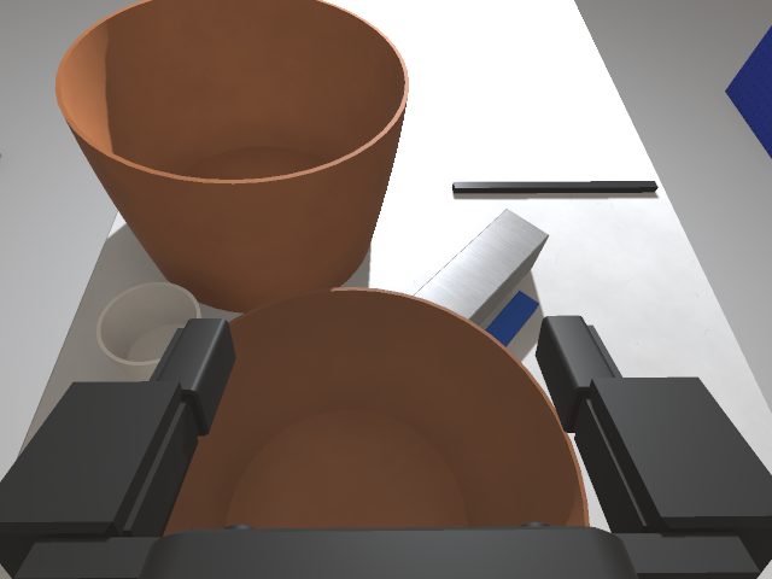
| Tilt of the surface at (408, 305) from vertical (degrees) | 3 |
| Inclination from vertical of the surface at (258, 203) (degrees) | 2 |
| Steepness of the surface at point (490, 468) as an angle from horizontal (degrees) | 70 |
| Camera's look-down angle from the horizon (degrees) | 54 |
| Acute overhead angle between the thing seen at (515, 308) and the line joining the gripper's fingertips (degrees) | 50 |
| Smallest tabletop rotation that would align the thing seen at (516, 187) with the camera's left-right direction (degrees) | 6 |
